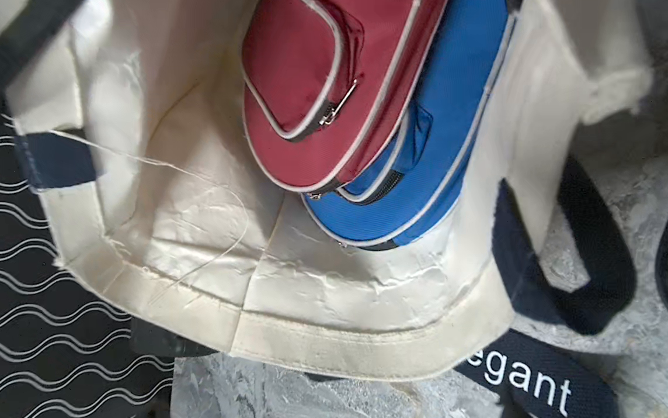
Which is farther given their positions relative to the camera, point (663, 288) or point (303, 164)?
point (303, 164)

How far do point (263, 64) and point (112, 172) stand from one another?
0.422 ft

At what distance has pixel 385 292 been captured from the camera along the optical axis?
0.814 ft

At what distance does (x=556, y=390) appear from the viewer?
0.205 m

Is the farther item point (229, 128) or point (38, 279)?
point (38, 279)

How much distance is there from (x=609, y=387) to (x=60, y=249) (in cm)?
31.0

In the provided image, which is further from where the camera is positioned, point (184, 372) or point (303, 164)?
point (184, 372)

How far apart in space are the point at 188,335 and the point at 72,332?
1.406 ft

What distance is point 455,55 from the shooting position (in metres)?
0.207

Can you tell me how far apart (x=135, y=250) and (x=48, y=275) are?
15.48 inches

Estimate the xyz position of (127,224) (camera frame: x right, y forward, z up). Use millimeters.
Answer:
(-134, 258, -9)

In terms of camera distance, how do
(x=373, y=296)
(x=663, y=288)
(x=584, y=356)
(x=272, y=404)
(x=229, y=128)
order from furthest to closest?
(x=272, y=404) > (x=229, y=128) > (x=373, y=296) > (x=584, y=356) > (x=663, y=288)

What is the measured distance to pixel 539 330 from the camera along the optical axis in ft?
0.724

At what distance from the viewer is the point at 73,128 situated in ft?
0.668

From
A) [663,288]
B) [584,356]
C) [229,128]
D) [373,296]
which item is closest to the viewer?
[663,288]

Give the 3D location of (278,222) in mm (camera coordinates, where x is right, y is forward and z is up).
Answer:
(-42, 299, -9)

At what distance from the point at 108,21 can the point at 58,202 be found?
0.337 feet

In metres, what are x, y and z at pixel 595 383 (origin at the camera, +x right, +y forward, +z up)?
(0.132, 0.195, -0.082)

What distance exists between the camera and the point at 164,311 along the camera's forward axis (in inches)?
10.16

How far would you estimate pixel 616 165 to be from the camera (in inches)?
7.90

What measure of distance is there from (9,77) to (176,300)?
14.6 centimetres

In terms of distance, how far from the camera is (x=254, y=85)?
302 millimetres

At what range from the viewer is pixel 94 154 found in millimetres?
217
